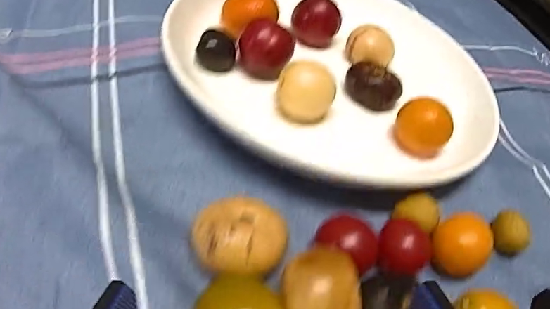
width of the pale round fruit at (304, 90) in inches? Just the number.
1.5

